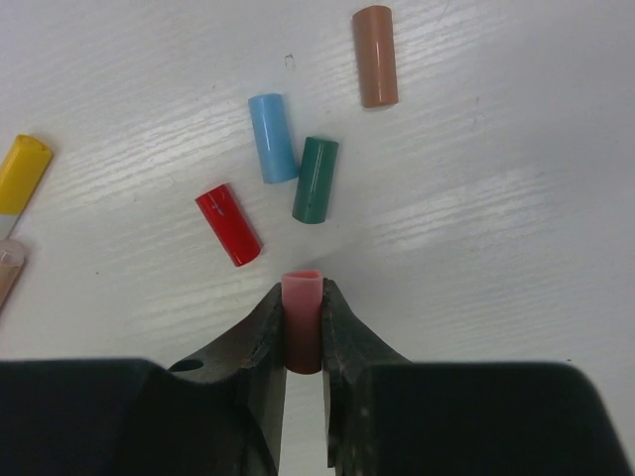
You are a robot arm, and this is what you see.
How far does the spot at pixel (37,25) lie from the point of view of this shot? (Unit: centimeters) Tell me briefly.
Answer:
The spot at pixel (37,25) sits 13 cm from the camera.
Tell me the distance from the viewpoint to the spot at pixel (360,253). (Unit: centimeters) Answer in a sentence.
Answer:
In camera coordinates, the spot at pixel (360,253) has a depth of 16 cm.
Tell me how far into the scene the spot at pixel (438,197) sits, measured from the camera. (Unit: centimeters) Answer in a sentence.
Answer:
As far as I can tell, the spot at pixel (438,197) is 15 cm from the camera.
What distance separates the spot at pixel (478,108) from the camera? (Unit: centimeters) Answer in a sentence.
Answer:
The camera sees the spot at pixel (478,108) at a depth of 14 cm.
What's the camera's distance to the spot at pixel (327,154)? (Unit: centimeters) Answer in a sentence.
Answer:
From the viewpoint of this photo, the spot at pixel (327,154) is 14 cm away.
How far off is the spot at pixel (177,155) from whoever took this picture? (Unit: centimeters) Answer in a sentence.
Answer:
In this image, the depth of the spot at pixel (177,155) is roughly 15 cm.
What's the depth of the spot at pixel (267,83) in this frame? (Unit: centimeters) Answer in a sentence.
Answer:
The range from the camera to the spot at pixel (267,83) is 14 cm.
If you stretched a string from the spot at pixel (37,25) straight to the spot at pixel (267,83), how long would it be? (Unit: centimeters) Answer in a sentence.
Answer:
The distance of the spot at pixel (37,25) from the spot at pixel (267,83) is about 8 cm.
